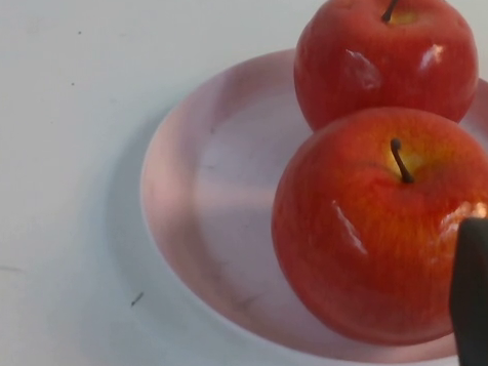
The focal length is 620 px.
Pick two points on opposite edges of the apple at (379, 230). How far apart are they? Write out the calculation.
True size: about 7.8 cm
Opposite edges: (323, 322), (448, 120)
Size in the image = sqrt((448 - 323)^2 + (322 - 120)^2) = 238 px
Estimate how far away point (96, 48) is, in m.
0.36
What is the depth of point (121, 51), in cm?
36.1
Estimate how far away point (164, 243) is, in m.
0.26
